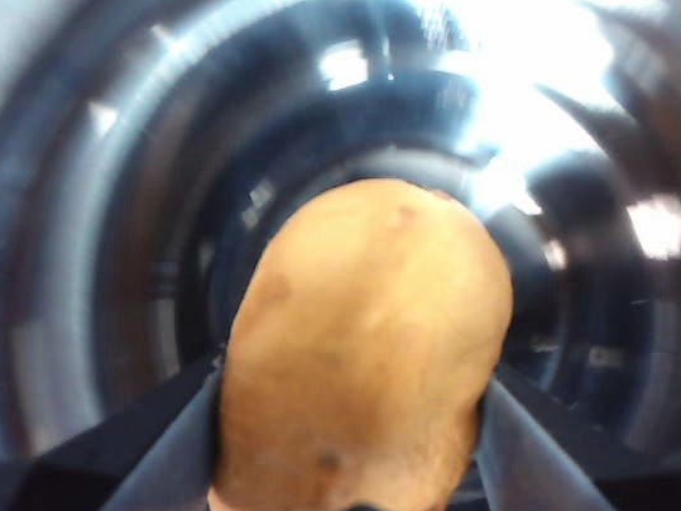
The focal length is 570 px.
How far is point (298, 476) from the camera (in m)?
0.099
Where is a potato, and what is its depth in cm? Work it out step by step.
Position in the image: (373, 320)
Edges: (232, 338), (475, 406)
Span in pixels = √((475 − 232)² + (406 − 338)²) = 252 px
True span ≈ 4.7 cm
Distance = focal length × true span ÷ span in pixels = 570 × 4.7 ÷ 252 = 10.6 cm
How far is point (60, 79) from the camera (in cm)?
17.6
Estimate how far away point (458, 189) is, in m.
0.194
